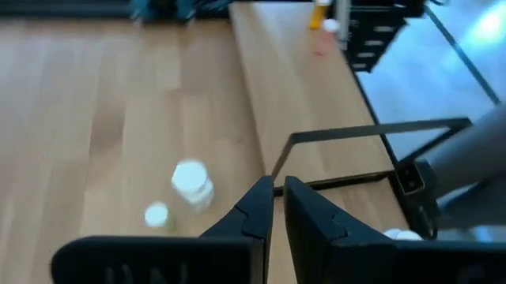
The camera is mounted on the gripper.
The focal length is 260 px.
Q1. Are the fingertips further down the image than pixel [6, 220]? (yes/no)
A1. no

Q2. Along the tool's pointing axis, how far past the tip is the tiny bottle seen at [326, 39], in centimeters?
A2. 40.3 cm

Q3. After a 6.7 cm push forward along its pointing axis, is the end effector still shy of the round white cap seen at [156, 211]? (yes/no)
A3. yes

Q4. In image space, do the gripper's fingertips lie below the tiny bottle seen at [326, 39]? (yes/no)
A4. yes

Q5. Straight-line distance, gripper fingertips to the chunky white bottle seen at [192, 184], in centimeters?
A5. 21.2 cm

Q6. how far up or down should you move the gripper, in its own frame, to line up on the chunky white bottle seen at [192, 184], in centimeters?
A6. down: 9.3 cm

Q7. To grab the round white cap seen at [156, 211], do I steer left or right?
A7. left

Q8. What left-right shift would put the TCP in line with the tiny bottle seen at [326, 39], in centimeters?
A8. right: 11.7 cm

